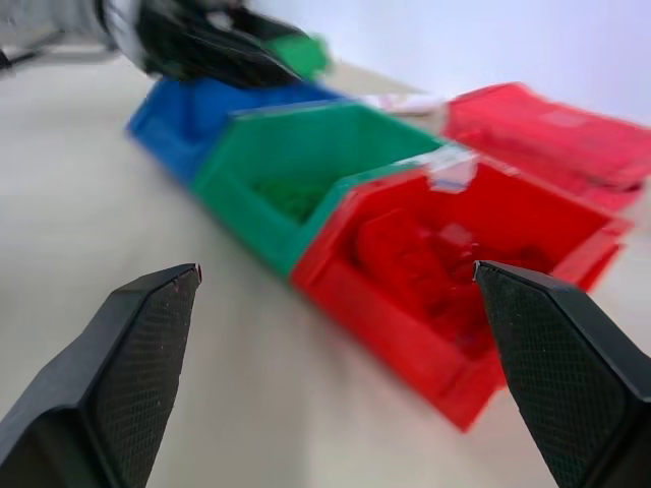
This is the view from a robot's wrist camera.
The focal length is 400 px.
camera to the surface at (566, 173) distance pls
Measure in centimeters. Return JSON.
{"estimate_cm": 42.2}
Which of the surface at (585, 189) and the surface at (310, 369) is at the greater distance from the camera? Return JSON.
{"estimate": "surface at (585, 189)"}
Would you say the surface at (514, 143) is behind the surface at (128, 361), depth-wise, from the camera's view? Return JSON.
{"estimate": true}
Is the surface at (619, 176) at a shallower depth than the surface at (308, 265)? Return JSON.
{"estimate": false}
